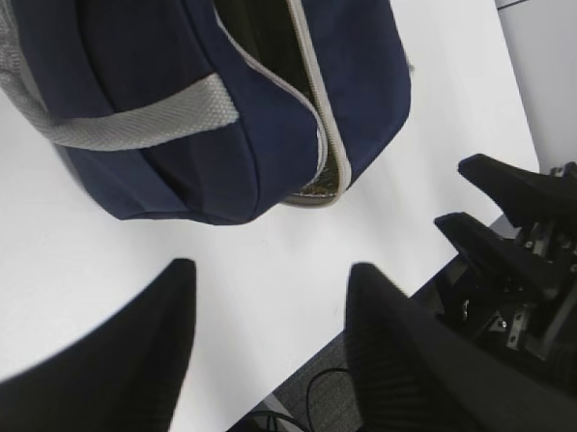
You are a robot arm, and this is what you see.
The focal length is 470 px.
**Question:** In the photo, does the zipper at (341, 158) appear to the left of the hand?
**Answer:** no

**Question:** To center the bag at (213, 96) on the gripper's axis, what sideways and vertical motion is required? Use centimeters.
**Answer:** left 2.3 cm, then up 4.0 cm

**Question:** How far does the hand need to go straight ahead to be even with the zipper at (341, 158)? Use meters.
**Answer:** 0.144 m

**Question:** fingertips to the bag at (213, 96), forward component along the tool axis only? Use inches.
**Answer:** 3.0 in

